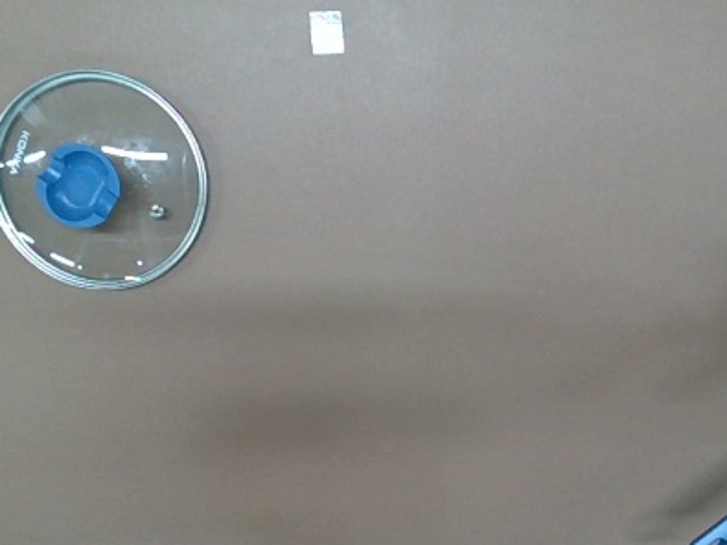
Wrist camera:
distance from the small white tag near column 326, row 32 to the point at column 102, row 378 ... 34.0 cm
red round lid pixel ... not in view
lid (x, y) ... column 146, row 220
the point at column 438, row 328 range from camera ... 60.9 cm
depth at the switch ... switch not found
